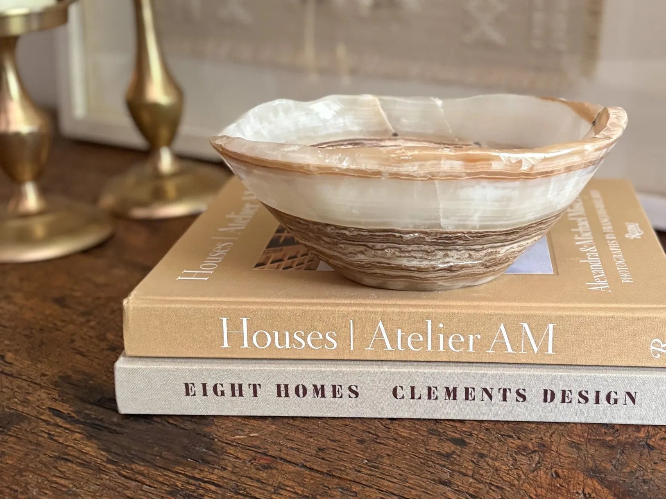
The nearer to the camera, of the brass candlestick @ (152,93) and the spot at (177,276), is the spot at (177,276).
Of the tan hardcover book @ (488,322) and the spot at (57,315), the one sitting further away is the spot at (57,315).
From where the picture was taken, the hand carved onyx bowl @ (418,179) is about 643 mm away.
